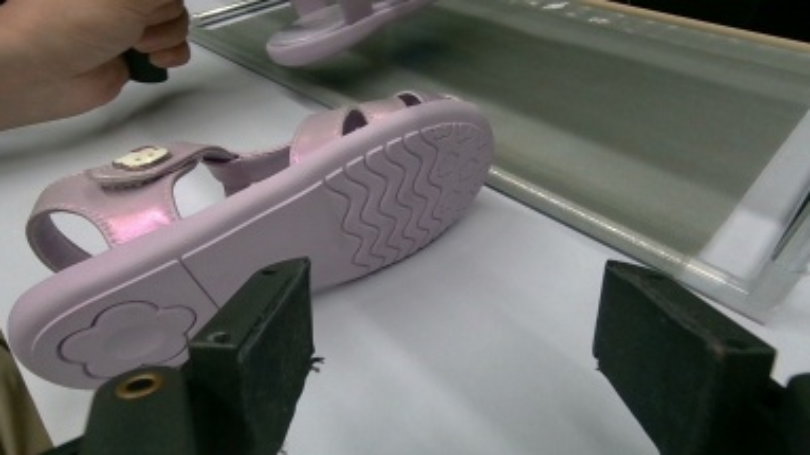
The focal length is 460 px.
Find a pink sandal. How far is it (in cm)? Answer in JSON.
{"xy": [343, 199], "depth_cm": 15.5}
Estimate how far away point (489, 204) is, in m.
0.229
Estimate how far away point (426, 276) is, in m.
0.198
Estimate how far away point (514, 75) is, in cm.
32.5
